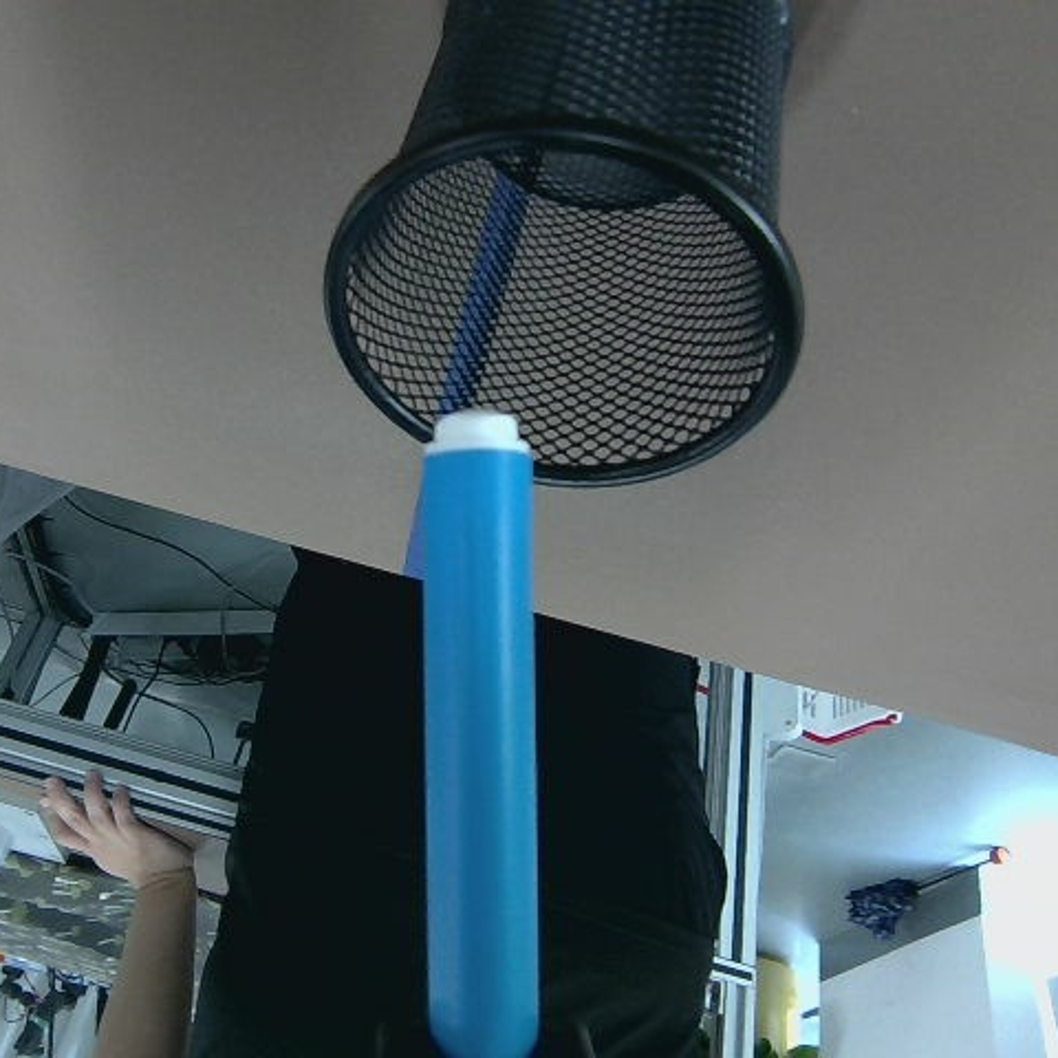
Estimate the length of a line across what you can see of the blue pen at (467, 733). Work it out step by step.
Real size ≈ 1.3 cm
Edge pixels: (426, 734), (534, 733)
Apparent size = √((534 − 426)² + (734 − 733)²) = 108 px
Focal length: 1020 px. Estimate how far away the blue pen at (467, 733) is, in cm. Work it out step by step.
Depth = focal length × real size ÷ apparent size = 1020 × 1.3 ÷ 108 = 12.3 cm
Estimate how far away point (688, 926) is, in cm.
76.9
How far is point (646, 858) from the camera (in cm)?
78.4
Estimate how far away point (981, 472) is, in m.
0.330
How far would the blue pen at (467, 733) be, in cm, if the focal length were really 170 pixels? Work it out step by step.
Depth = focal length × real size ÷ apparent size = 170 × 1.3 ÷ 108 = 2.0 cm
